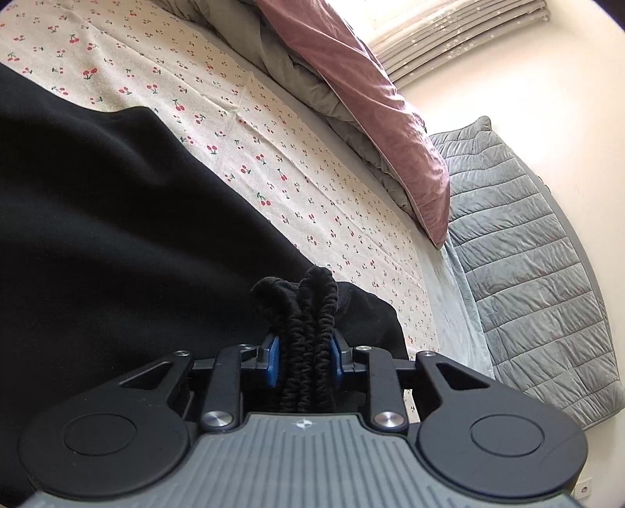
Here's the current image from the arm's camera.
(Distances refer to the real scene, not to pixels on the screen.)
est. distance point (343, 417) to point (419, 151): 80 cm
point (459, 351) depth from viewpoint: 75 cm
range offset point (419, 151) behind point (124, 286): 58 cm
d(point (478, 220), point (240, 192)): 124 cm
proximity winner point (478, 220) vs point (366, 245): point (366, 245)
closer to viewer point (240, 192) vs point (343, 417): point (343, 417)
